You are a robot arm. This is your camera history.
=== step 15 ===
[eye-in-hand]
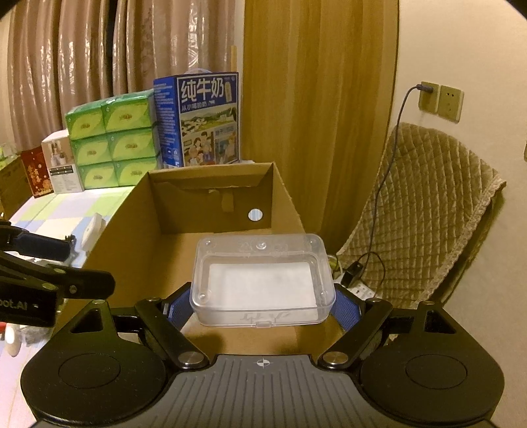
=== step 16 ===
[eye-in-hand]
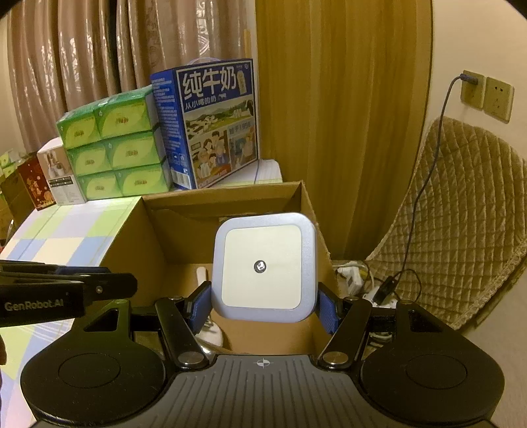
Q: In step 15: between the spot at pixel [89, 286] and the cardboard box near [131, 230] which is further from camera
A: The cardboard box near [131, 230]
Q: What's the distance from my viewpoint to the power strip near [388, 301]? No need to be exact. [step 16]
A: 56 centimeters
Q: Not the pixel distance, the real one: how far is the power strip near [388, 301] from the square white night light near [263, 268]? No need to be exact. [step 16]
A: 57 centimeters
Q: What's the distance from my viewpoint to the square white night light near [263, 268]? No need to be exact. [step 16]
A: 13 centimeters
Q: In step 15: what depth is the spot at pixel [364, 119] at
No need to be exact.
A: 71 centimeters
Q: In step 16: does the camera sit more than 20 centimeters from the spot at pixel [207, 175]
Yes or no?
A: Yes
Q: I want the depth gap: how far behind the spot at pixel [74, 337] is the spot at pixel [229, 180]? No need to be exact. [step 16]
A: 52 centimeters
